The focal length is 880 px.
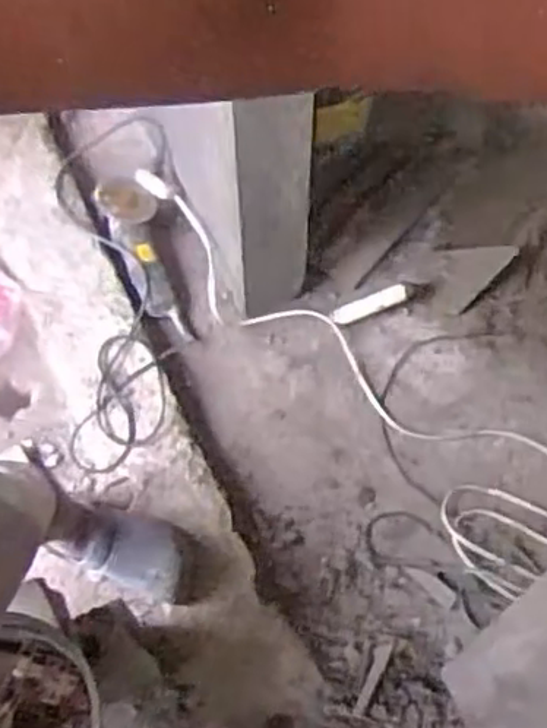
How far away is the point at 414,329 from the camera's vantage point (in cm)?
157.6

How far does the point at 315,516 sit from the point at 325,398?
0.732 feet

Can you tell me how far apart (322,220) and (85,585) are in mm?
798

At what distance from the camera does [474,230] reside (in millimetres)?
1678

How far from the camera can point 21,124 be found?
172.2 cm

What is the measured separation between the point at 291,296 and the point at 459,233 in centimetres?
36.3

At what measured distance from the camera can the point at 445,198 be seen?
171.3cm

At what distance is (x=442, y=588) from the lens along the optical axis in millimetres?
1362

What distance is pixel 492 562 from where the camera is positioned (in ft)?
4.50

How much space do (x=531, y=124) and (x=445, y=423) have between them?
0.65 m

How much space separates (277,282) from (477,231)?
411mm

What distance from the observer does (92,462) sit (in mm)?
1456

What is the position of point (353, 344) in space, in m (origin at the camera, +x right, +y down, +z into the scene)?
(0.143, -0.035, 1.564)

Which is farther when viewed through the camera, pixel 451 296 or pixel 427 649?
pixel 451 296

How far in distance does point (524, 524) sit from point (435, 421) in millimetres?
227

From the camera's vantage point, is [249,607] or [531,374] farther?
[531,374]

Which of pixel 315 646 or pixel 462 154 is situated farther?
pixel 462 154

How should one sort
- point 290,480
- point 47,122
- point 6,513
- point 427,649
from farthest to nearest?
point 47,122 → point 290,480 → point 427,649 → point 6,513

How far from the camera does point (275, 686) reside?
1277mm

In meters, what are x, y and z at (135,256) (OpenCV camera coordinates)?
(-0.251, -0.196, 1.620)

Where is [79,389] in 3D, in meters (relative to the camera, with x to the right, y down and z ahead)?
(-0.331, 0.044, 1.521)

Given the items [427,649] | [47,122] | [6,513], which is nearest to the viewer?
[6,513]

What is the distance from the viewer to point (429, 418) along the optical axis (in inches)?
59.12
